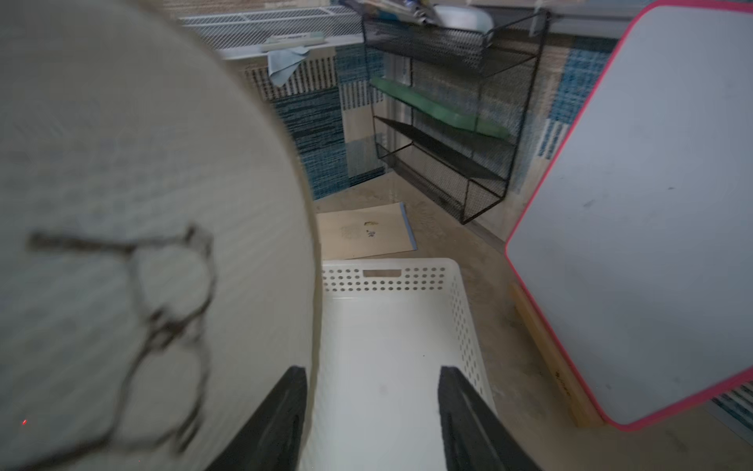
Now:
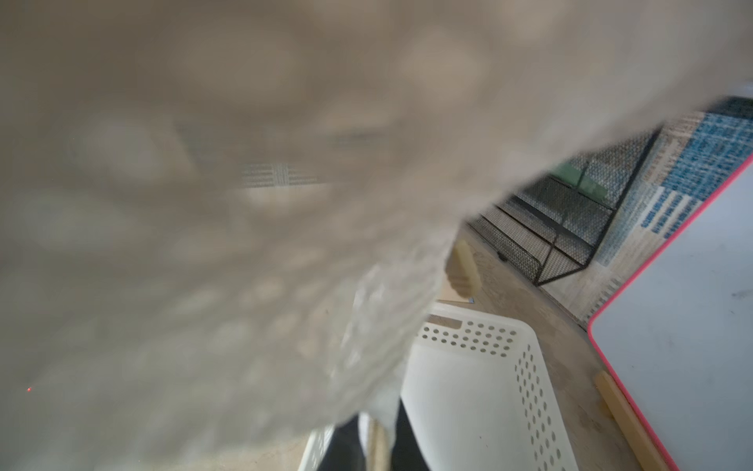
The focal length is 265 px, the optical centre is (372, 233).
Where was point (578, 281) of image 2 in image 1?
[501, 210]
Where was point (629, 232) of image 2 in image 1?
[531, 162]
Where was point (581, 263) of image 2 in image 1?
[500, 195]
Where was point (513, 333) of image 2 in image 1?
[443, 269]
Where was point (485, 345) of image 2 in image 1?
[424, 284]
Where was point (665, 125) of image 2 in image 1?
[541, 62]
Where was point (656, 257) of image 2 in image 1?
[542, 183]
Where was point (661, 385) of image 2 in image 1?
[548, 283]
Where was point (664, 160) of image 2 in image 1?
[547, 95]
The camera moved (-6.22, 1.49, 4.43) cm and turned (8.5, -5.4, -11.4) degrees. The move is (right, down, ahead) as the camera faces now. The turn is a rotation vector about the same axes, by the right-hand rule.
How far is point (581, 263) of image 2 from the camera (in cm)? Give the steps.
Same point in image 1: (500, 195)
Lens distortion: small
Corrected for the turn = (500, 195) rotated by (-8.5, 5.4, 11.4) degrees = (533, 263)
Disparity in x = 533 − 581 = -48 px
Pixels from centre = 533 − 372 = 161 px
Depth = (focal length × move right − pixels from centre × move ahead) / disparity = (265 × (-6.22) − 161 × 4.43) / (-48) = (-1648.3 − 713.23) / (-48) = -2361.53 / (-48) = 49.2 cm
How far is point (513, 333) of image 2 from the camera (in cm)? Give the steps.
Same point in image 1: (443, 269)
Lens distortion: small
Corrected for the turn = (443, 269) rotated by (-8.5, 5.4, 11.4) degrees = (460, 329)
Disparity in x = 460 − 513 = -53 px
Pixels from centre = 460 − 372 = 88 px
Depth = (focal length × move right − pixels from centre × move ahead) / disparity = (265 × (-6.22) − 88 × 4.43) / (-53) = (-1648.3 − 389.84) / (-53) = -2038.14 / (-53) = 38.5 cm
